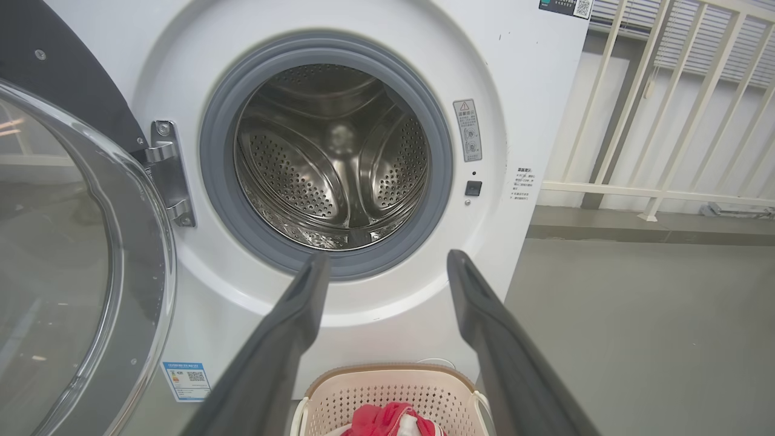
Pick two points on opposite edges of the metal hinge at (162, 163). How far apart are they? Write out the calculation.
Physical size ≈ 12.8 cm
Edge pixels: (153, 121), (175, 223)
Size in pixels = √((175 − 153)² + (223 − 121)²) = 104 px
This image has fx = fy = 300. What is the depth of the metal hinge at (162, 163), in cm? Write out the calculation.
Distance = focal length × physical size ÷ size in pixels = 300 × 12.8 ÷ 104 = 36.9 cm
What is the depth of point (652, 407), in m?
0.615
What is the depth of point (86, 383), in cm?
24.6
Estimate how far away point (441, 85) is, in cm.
36.7
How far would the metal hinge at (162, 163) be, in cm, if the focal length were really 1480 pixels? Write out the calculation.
Distance = focal length × physical size ÷ size in pixels = 1480 × 12.8 ÷ 104 = 182.2 cm
